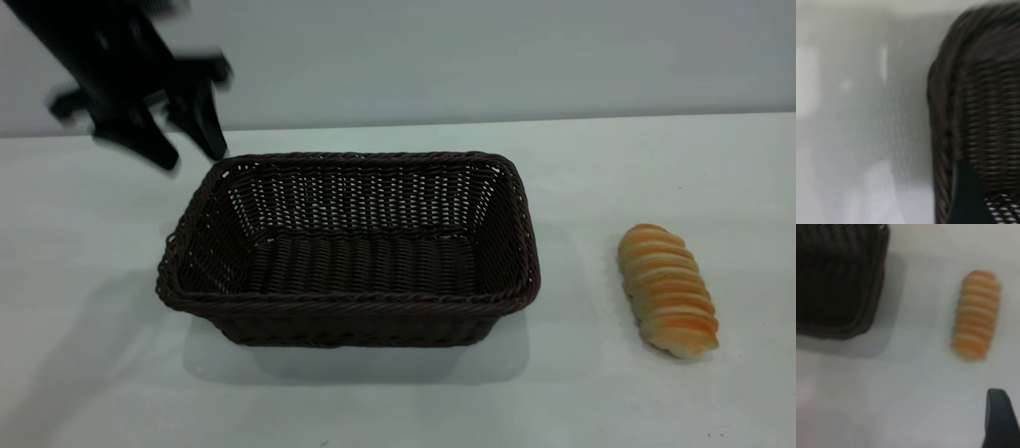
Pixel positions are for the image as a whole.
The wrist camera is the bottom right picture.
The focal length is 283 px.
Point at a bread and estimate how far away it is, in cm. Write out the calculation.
Position in the image: (976, 314)
Edges: (967, 360), (985, 271)
Apparent size = √((985 − 967)² + (360 − 271)²) = 91 px
True size ≈ 14.4 cm
Depth = focal length × true size ÷ apparent size = 283 × 14.4 ÷ 91 = 44.8 cm
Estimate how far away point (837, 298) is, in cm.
47.6
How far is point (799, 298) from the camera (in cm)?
48.1
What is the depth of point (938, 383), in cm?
42.1
